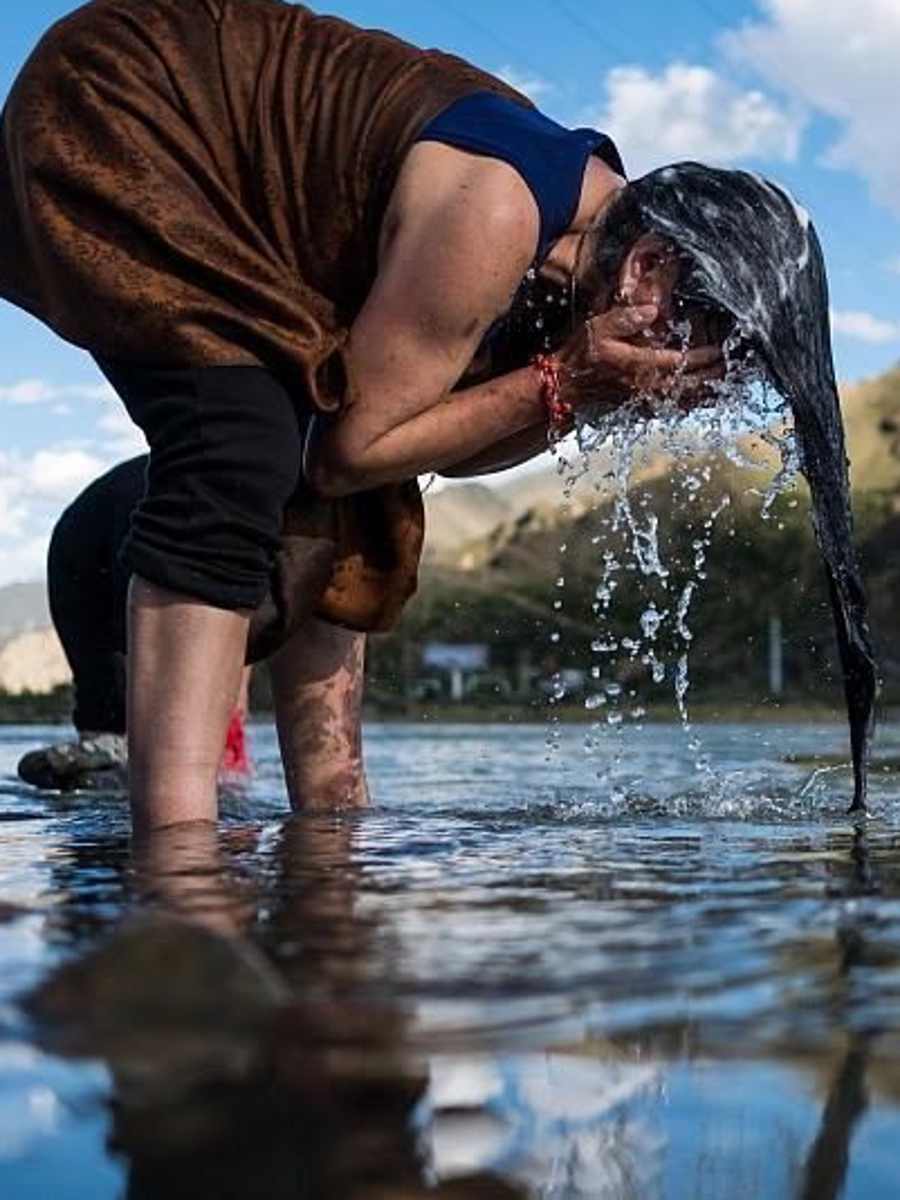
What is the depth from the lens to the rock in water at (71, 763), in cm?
631.2
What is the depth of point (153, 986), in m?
1.54
